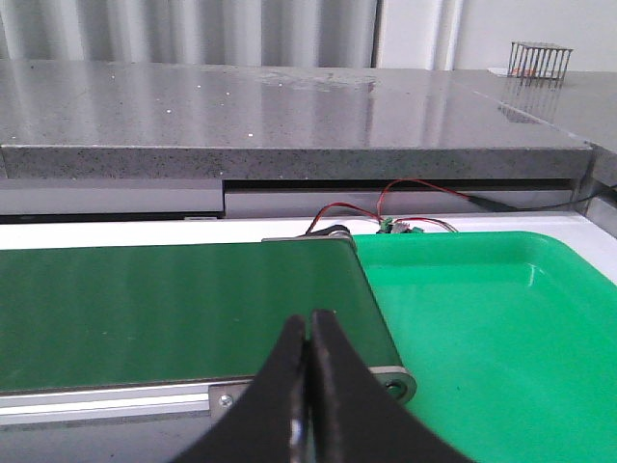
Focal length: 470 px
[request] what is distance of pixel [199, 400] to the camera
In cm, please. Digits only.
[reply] 25.6
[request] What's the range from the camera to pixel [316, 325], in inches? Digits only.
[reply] 4.1
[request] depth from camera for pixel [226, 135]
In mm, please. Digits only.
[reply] 562
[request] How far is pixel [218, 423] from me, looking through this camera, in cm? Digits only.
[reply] 7.0
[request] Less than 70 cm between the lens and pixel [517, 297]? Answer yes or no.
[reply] yes
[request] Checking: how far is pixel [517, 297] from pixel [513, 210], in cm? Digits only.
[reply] 21.1
